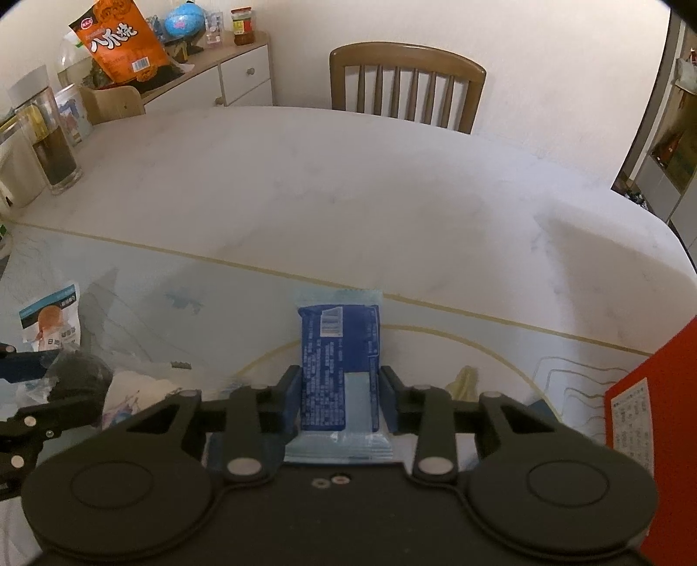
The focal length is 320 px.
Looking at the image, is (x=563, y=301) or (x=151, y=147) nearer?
(x=563, y=301)

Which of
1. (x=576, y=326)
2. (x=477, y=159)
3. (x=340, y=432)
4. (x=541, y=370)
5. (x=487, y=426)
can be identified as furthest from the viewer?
(x=477, y=159)

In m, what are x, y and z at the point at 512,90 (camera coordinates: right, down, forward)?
(0.534, -0.649, 0.752)

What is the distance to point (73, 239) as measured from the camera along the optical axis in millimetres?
264

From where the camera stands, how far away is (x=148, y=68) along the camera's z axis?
45.2 cm

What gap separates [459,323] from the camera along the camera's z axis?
8.22 inches

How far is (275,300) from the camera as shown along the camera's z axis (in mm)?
218

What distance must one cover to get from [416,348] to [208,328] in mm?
137

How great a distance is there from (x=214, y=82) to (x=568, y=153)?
3.706ft

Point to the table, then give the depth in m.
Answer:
(348, 186), 0.296 m

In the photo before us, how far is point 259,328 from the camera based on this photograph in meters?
0.205

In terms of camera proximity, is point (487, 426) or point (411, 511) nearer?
point (411, 511)

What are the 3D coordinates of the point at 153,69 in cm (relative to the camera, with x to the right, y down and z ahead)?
(-38.6, -47.2, 45.8)

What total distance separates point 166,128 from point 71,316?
1.200 ft

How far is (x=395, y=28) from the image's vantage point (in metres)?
0.709

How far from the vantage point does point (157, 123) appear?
0.431 metres

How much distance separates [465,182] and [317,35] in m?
0.877

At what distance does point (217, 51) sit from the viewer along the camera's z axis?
2.425 feet

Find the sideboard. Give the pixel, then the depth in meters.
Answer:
(235, 82), 0.745 meters
